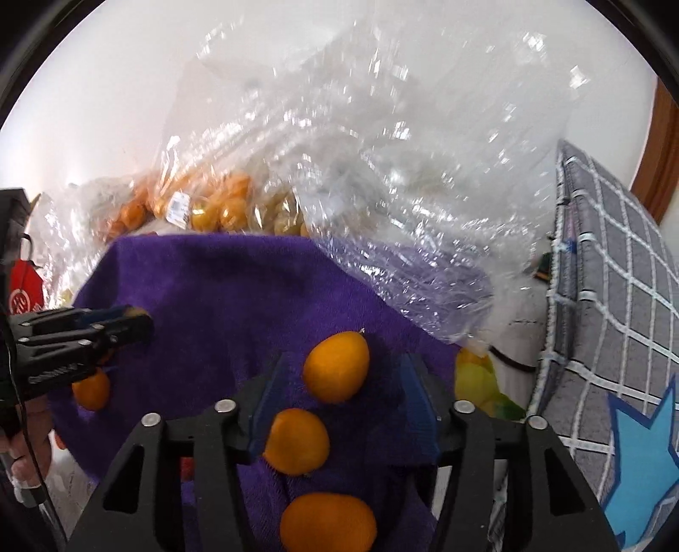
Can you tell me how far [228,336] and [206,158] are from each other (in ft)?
0.71

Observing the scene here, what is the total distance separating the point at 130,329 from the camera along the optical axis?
133 millimetres

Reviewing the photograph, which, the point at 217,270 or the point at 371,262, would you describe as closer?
the point at 371,262

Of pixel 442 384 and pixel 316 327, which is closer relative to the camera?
pixel 442 384

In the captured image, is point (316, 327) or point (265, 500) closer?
point (265, 500)

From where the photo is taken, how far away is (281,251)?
0.17m

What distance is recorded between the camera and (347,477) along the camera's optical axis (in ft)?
0.35

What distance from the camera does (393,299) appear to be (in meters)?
0.14

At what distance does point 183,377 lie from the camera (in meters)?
0.15

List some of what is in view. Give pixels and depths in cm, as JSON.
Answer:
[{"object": "orange kumquat", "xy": [336, 366], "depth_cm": 12.3}]

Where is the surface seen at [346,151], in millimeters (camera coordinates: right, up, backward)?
(2, 100, -172)

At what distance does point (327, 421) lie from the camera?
0.13 meters

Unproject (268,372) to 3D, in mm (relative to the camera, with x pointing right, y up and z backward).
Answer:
(-30, -33, -96)

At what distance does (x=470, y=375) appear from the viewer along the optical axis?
0.14 meters

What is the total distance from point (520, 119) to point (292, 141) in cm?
18.4

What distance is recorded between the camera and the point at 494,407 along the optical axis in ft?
0.42

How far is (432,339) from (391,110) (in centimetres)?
14.4

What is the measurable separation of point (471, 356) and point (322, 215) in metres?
0.14
